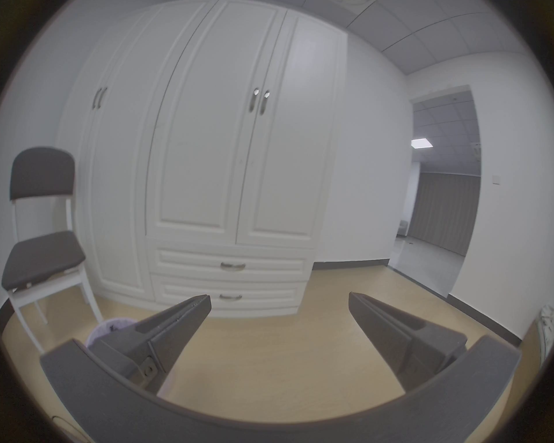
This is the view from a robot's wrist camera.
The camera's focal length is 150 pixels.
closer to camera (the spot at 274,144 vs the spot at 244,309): the spot at 274,144
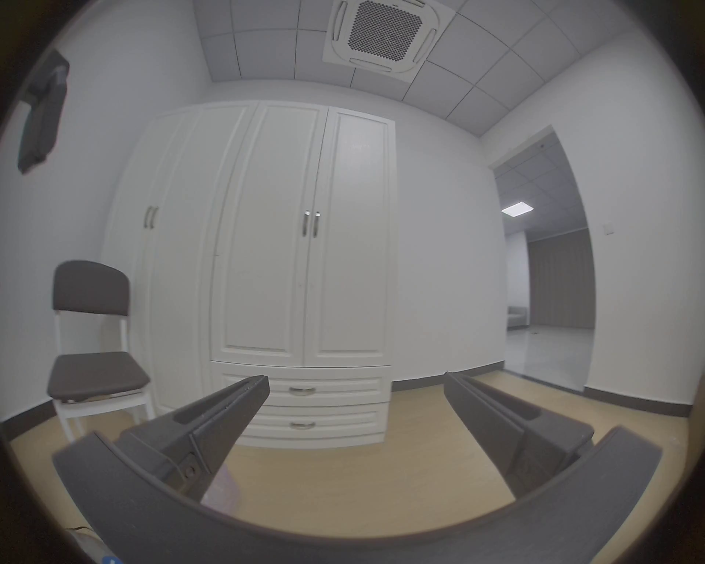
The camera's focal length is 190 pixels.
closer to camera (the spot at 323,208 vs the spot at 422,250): the spot at 323,208
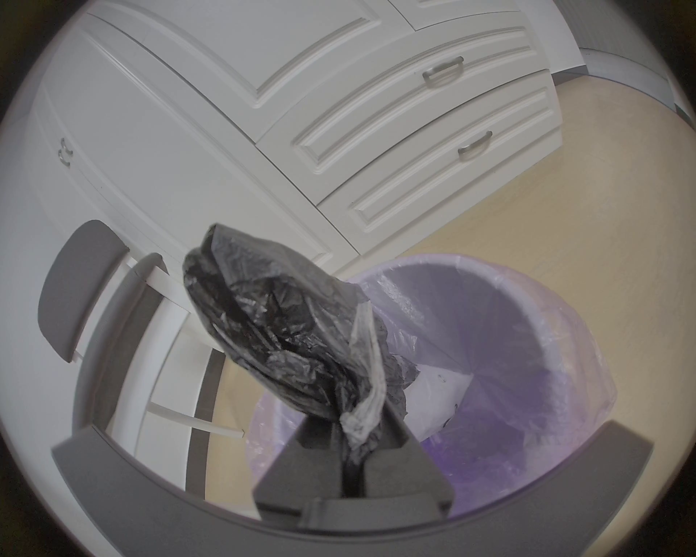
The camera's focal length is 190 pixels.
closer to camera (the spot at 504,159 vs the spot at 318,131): the spot at 318,131
